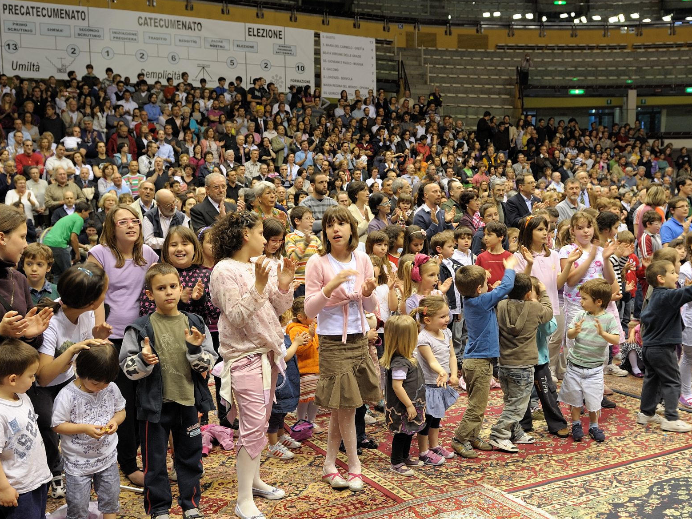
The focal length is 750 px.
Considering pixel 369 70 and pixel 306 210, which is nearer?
pixel 306 210

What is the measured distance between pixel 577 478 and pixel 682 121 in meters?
22.6

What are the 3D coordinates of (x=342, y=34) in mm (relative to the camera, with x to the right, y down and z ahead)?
(-83, -6389, 21595)

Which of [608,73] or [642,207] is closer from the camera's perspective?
[642,207]

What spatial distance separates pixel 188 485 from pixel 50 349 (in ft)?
3.49

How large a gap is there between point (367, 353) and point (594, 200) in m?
6.35

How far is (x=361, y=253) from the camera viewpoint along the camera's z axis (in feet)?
15.4

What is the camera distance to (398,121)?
1922cm

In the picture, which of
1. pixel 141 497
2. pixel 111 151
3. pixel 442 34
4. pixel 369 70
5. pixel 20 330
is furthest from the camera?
pixel 442 34

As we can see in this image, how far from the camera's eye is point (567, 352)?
227 inches

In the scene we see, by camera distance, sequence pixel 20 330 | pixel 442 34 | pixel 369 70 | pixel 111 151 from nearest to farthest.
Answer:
pixel 20 330 → pixel 111 151 → pixel 369 70 → pixel 442 34

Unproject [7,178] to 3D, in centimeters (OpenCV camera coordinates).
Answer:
(-491, -116, 1115)

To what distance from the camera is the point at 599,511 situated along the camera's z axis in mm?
4138

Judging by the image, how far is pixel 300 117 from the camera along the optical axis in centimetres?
1719

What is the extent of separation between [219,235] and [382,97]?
55.3 ft

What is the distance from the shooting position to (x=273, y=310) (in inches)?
163

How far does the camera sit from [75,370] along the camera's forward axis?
13.3ft

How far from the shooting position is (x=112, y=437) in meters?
3.92

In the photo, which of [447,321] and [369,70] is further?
[369,70]

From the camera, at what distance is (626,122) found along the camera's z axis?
24669 mm

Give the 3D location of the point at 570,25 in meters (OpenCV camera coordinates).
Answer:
(7.54, -7.83, 25.03)

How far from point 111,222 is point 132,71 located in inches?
533

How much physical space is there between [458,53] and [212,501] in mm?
22036
